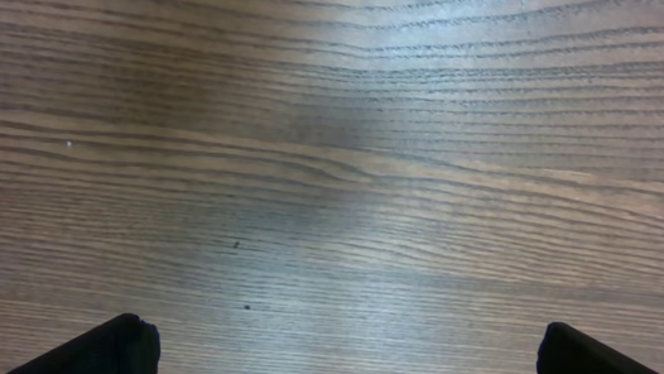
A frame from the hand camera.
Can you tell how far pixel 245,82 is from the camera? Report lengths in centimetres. I'd say 20.6 cm.
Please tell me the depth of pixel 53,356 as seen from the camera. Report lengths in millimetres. 71 mm from the camera.
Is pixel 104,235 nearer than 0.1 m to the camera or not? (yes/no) No
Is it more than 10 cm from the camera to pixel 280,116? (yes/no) Yes
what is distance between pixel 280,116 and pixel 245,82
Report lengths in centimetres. I'd say 2.4 cm.
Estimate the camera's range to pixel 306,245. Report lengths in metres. Estimated at 0.236 m.
